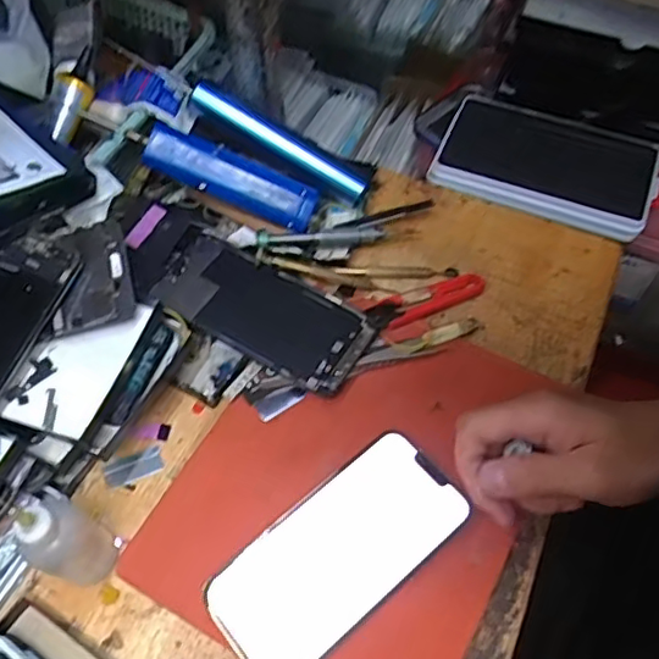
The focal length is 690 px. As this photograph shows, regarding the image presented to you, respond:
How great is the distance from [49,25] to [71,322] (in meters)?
0.281

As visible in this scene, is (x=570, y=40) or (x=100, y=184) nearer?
(x=100, y=184)

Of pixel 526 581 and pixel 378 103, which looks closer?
pixel 526 581

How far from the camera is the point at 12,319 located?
0.422 m

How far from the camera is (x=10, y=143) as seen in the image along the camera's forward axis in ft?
1.557

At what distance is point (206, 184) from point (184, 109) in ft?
0.232

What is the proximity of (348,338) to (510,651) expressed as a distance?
21.6 cm

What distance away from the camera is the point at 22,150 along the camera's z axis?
47.2 cm

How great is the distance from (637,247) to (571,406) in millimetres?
253

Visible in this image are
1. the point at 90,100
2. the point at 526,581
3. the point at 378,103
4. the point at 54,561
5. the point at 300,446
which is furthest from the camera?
the point at 378,103

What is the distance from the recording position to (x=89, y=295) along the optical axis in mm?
436

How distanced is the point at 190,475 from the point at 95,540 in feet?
0.244

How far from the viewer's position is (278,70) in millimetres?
727

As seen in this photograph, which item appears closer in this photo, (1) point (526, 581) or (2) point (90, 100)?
(1) point (526, 581)

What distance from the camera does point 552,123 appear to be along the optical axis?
60.3 cm

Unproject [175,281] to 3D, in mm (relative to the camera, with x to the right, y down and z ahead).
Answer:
(-113, -35, 505)

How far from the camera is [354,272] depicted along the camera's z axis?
52.0 cm

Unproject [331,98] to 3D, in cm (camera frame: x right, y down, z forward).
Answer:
(0.2, -25.4, 76.0)

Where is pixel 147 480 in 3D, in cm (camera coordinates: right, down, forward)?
(-11.8, 9.8, 44.9)

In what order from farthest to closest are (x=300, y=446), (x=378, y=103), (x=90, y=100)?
(x=378, y=103) > (x=90, y=100) > (x=300, y=446)

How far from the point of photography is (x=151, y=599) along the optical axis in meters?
0.410

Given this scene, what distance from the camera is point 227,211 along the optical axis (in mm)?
543

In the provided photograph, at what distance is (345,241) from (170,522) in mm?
236
